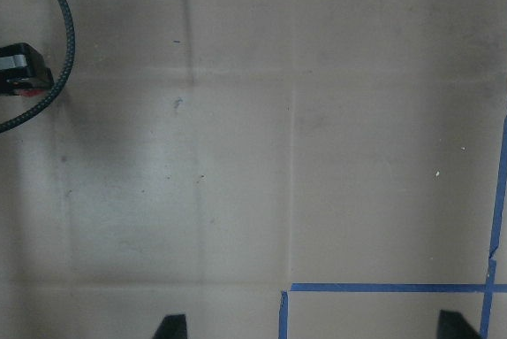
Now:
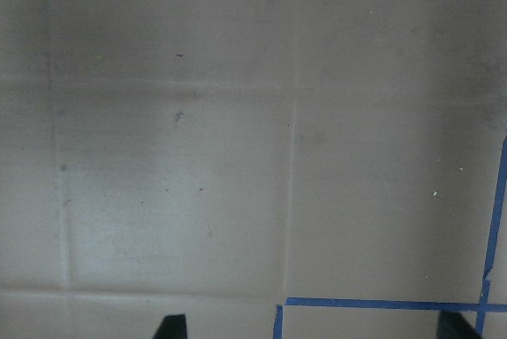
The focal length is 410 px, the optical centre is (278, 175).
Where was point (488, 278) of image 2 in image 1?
[493, 258]
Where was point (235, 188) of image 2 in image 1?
[236, 174]
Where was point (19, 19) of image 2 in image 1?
[16, 9]
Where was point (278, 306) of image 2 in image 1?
[283, 293]
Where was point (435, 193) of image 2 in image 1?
[437, 173]
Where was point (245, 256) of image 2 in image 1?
[248, 243]
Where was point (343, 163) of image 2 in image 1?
[344, 145]
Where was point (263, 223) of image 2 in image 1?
[266, 209]
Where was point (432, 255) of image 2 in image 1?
[436, 236]
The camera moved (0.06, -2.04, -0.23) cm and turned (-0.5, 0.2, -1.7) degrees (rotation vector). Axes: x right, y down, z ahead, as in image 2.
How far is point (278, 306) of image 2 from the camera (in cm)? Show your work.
In image 1: (283, 293)
Lens distortion: small
With the camera's turn undone = (283, 293) rotated by (0.5, -0.2, 1.7) degrees = (278, 289)
Parallax in y = 289 - 306 = -17 px
Pixels from centre = 289 - 175 = 114 px
Depth = (focal length × move down - pixels from centre × move ahead) / parallax = (410 × (-2.04) - 114 × (-0.23)) / (-17) = (-836.4 - (-26.22)) / (-17) = -810.18 / (-17) = 47.7 cm
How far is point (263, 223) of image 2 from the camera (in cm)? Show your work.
In image 1: (266, 209)
Lens distortion: small
With the camera's turn undone = (266, 209) rotated by (0.5, -0.2, 1.7) degrees = (264, 205)
Parallax in y = 205 - 223 = -18 px
Pixels from centre = 205 - 175 = 30 px
Depth = (focal length × move down - pixels from centre × move ahead) / parallax = (410 × (-2.04) - 30 × (-0.23)) / (-18) = (-836.4 - (-6.9)) / (-18) = -829.5 / (-18) = 46.1 cm
